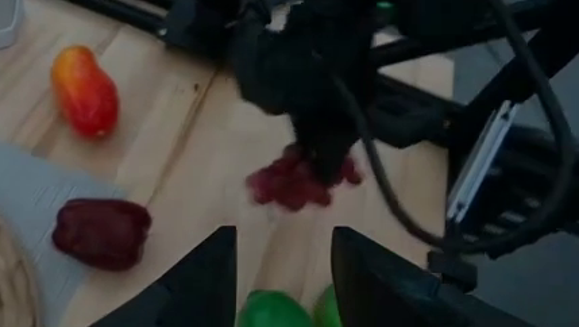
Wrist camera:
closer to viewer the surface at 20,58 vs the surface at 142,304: the surface at 142,304
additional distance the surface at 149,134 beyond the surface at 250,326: 0.128 m
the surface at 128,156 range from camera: 0.480 m
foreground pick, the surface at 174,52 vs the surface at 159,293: the surface at 159,293
